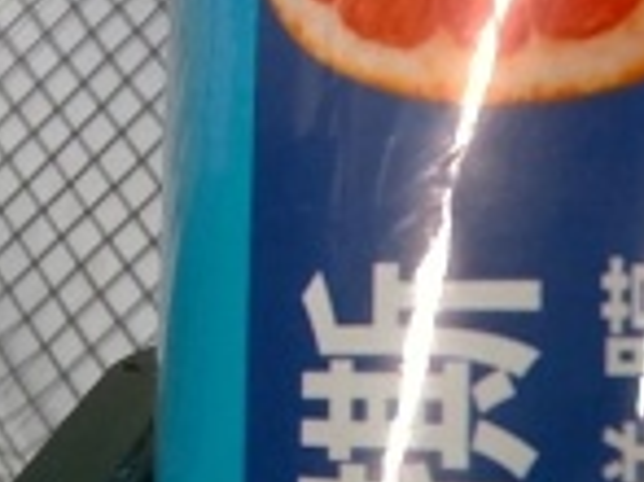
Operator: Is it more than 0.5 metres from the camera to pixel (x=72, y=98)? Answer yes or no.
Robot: no
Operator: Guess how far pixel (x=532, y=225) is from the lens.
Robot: approximately 0.060 metres
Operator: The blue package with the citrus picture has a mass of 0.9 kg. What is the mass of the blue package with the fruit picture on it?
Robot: The blue package has a mass of 0.9 kg.
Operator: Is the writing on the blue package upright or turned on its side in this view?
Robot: The large white characters are turned on their side.
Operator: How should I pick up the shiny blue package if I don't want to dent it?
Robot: Grip it gently, without squeezing hard
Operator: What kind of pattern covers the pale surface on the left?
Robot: It has a criss-cross grid of dark lines forming small diamond shapes.
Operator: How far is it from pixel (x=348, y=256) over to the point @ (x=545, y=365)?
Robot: approximately 0.015 metres
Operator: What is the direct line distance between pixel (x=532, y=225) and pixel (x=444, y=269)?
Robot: approximately 0.006 metres
